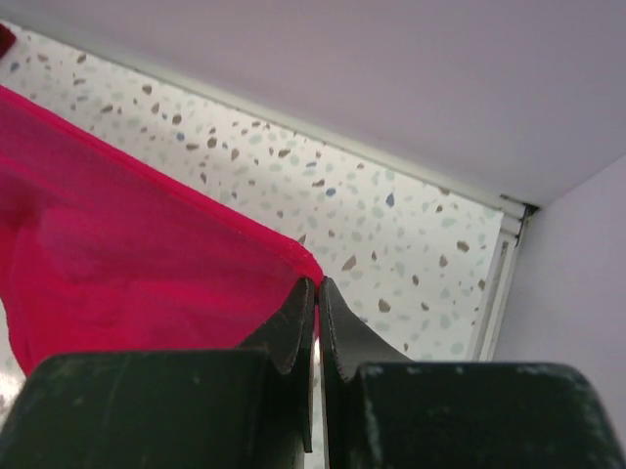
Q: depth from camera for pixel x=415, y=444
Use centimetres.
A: Measured from the camera, pixel x=415, y=444 is 2.9 centimetres away.
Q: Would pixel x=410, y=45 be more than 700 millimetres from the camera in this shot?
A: No.
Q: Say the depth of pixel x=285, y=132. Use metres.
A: Seen from the camera, pixel x=285, y=132 lies at a depth of 0.601 metres.
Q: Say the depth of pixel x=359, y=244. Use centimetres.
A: In camera coordinates, pixel x=359, y=244 has a depth of 54.6 centimetres.
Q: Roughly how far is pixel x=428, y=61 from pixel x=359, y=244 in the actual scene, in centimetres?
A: From pixel x=428, y=61 to pixel x=359, y=244 it is 24.8 centimetres.
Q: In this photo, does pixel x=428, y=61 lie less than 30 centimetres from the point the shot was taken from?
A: No.
